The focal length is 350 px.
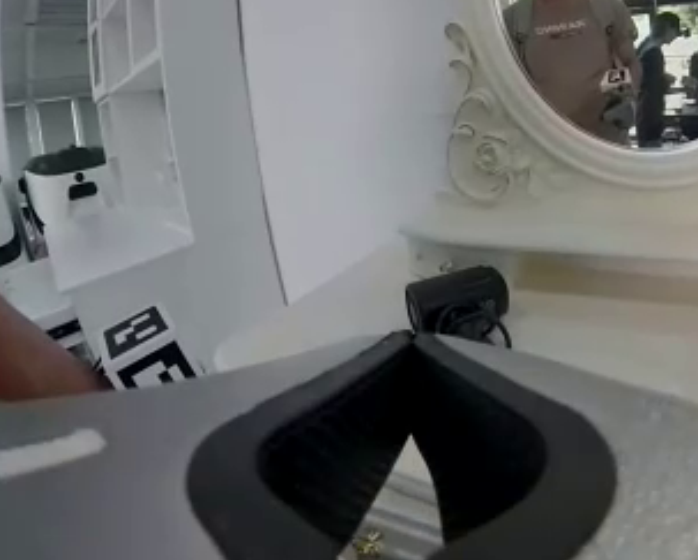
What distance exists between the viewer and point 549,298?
17.47 inches

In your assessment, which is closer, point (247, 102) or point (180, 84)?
point (180, 84)

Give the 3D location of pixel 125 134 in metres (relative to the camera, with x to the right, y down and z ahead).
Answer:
(-0.917, -0.515, 1.226)

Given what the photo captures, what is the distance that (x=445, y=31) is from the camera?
1.424ft

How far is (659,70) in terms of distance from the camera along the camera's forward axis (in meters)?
0.289

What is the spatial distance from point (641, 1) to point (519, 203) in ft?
1.177

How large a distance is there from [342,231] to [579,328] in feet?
1.952

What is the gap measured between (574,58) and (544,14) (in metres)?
0.082

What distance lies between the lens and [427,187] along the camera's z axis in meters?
0.626

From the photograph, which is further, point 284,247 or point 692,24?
point 284,247

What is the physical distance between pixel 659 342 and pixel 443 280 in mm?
263

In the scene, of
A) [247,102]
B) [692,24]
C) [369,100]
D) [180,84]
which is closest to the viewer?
[692,24]

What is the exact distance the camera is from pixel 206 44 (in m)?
0.774

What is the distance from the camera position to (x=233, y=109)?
2.929 ft

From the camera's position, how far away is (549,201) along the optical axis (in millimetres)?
464

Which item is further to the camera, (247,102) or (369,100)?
(247,102)

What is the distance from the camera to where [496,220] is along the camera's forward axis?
1.613ft

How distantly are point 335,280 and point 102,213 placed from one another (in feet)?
4.607

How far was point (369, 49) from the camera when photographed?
572mm

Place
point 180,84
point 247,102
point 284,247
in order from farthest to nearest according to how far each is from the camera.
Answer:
point 284,247
point 247,102
point 180,84

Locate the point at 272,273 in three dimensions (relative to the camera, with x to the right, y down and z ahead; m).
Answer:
(-0.241, -0.018, 1.136)

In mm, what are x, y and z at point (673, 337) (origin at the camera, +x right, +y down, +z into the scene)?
(355, 92, 304)

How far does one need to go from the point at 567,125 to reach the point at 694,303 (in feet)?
0.994
